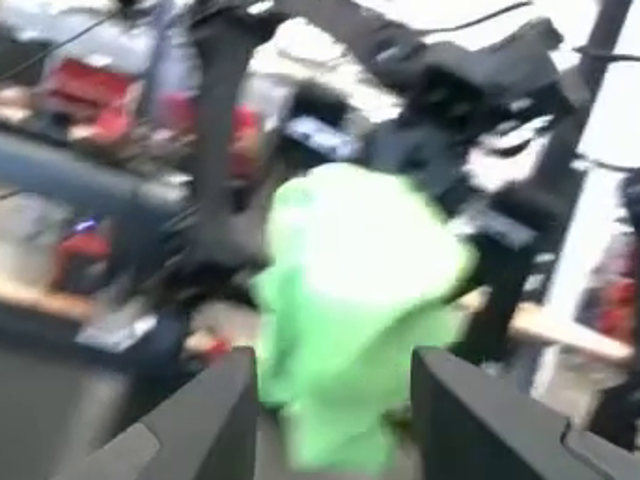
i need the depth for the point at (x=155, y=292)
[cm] approx. 61.3 cm
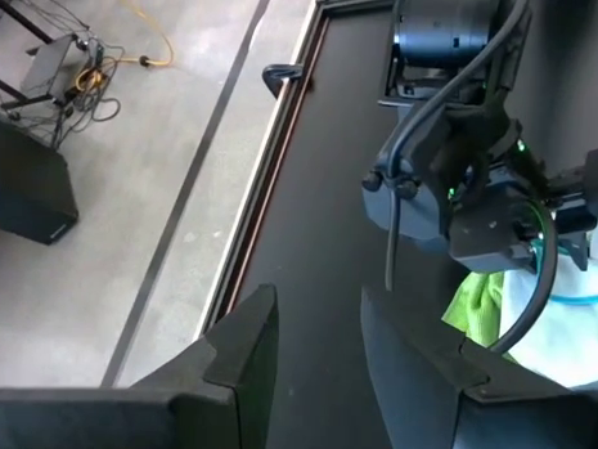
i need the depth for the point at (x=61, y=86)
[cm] approx. 277.2 cm
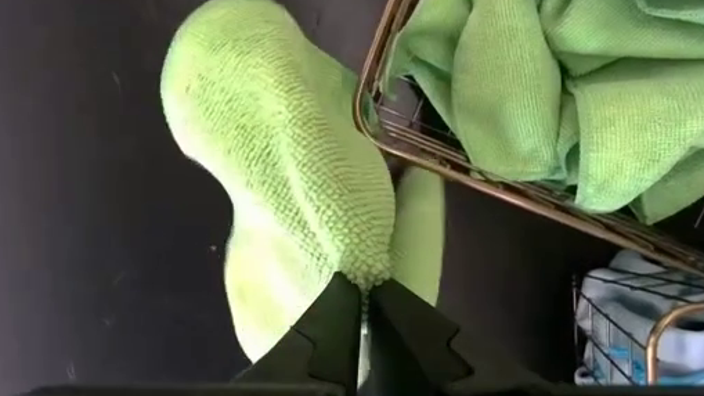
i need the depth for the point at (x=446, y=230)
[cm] approx. 35.9 cm
